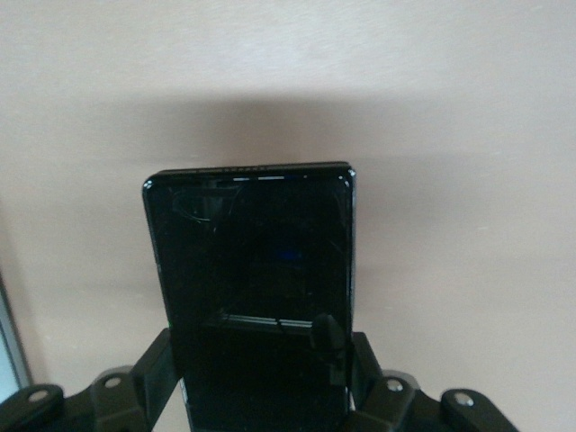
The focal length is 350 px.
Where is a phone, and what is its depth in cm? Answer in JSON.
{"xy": [253, 242], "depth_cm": 11.9}
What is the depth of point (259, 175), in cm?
11.3
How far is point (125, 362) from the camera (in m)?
0.224
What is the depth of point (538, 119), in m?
0.170
